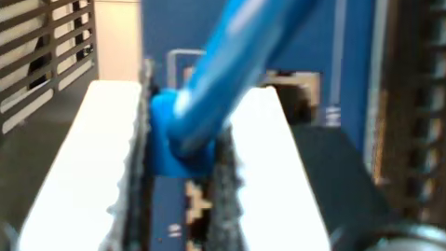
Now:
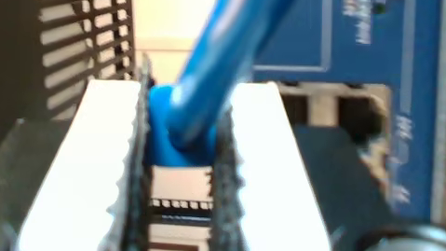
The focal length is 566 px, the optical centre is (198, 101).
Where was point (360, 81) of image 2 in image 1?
[293, 69]
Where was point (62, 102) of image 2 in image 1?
[13, 61]
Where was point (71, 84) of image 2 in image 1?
[22, 42]
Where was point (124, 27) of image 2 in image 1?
out of view
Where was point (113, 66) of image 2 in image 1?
[69, 24]
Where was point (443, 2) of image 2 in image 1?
out of view
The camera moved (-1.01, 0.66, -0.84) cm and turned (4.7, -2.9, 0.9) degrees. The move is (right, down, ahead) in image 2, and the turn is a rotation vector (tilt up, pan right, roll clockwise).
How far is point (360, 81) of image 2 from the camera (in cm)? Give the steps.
Same point in image 1: (293, 69)
Lens distortion: small
Without the rotation = (293, 69) rotated by (-4.7, 2.9, -0.9) degrees = (322, 114)
Shift in x = 322 - 360 = -38 px
Pixels from centre = 322 - 198 = 124 px
Depth = (focal length * move right - pixels from centre * move ahead) / shift = (566 * (-1.01) - 124 * (-0.84)) / (-38) = (-571.66 - (-104.16)) / (-38) = -467.5 / (-38) = 12.3 cm
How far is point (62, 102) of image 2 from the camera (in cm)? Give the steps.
Same point in image 1: (13, 61)
Lens distortion: small
Without the rotation = (13, 61) rotated by (-4.7, 2.9, -0.9) degrees = (44, 110)
Shift in x = 44 - 62 = -18 px
Pixels from centre = 44 - 198 = -154 px
Depth = (focal length * move right - pixels from centre * move ahead) / shift = (566 * (-1.01) - (-154) * (-0.84)) / (-18) = (-571.66 - 129.36) / (-18) = -701.02 / (-18) = 38.9 cm
